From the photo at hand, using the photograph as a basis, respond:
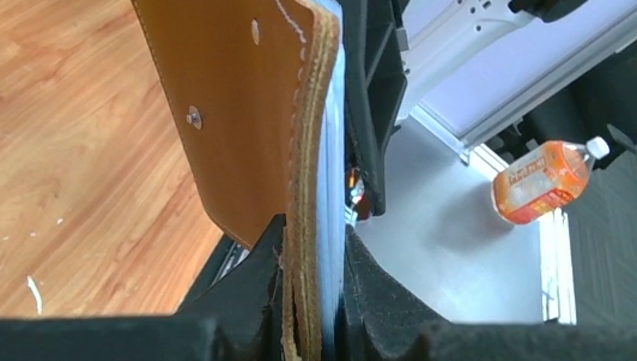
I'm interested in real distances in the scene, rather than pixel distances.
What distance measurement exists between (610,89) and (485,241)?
6.970 ft

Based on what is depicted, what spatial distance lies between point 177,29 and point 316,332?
0.092 m

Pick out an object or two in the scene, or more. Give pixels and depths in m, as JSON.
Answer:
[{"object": "brown leather bi-fold card holder", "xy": [242, 96], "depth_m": 0.139}]

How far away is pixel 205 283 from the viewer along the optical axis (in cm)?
53.6

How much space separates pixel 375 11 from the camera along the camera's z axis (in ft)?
0.584

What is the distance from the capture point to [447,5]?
50.7cm

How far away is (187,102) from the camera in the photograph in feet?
0.501

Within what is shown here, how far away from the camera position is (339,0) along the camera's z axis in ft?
0.504

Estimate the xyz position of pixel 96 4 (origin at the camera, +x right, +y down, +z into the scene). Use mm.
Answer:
(-276, -218, 631)

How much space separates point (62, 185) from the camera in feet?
1.636

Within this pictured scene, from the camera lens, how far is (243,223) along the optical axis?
171mm

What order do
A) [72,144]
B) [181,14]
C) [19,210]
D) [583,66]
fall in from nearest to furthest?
[181,14] < [19,210] < [72,144] < [583,66]

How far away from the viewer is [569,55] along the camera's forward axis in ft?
2.657

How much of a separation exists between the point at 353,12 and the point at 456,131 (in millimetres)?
857

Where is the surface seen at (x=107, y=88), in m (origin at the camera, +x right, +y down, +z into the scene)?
(-0.239, -0.105, 0.581)

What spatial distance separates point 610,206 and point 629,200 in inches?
15.40

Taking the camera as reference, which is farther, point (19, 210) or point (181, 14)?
point (19, 210)

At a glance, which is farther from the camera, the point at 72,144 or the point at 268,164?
the point at 72,144
